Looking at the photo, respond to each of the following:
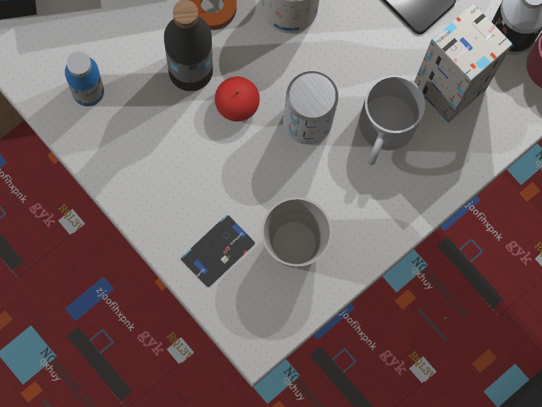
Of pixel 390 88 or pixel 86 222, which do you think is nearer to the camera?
pixel 390 88

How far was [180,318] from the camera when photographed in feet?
9.278

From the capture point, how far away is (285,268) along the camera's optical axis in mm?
1934

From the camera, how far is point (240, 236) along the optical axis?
1.940 m

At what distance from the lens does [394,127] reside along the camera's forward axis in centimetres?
197.4

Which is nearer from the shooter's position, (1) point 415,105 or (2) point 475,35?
(2) point 475,35

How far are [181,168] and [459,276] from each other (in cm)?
103.8

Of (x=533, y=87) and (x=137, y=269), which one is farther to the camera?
(x=137, y=269)

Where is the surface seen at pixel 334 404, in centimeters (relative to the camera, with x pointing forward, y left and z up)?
(280.1, -12.1, -37.9)

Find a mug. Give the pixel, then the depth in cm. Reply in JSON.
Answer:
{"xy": [390, 114], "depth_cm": 197.7}

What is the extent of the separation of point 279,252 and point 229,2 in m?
0.345

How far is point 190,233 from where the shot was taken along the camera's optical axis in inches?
76.39

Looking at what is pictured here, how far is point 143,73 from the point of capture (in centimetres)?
198.5

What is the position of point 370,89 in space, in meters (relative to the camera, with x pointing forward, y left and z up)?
(1.895, -0.127, 0.146)

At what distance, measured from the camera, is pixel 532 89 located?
1.994 meters

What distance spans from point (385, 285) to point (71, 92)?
1067 millimetres

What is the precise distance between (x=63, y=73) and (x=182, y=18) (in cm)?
28.5

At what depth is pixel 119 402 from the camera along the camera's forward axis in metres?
2.791
